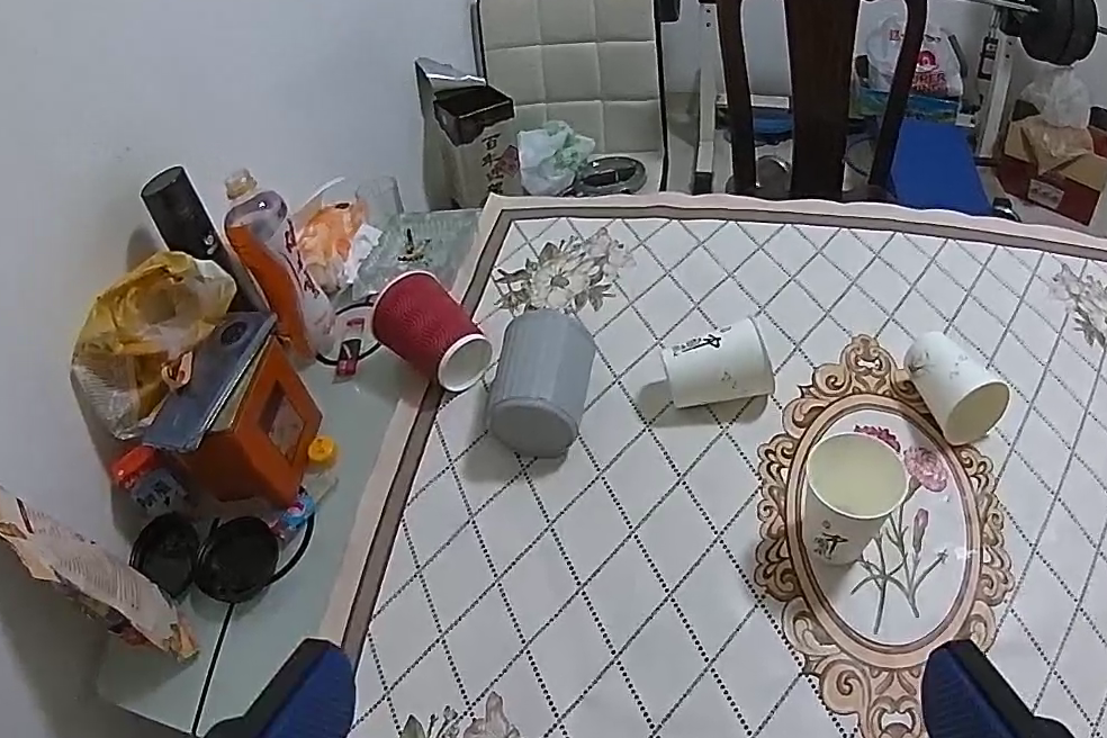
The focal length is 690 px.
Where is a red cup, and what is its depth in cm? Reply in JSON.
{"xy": [428, 345], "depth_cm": 61.9}
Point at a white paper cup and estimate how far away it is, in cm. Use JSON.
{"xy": [846, 509], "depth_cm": 45.2}
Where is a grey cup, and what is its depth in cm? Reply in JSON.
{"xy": [540, 398], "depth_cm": 54.9}
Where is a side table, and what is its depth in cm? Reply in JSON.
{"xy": [259, 602], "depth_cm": 53.3}
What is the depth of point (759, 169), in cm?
193.1
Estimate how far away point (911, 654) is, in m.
0.468
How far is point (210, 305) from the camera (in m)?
0.561
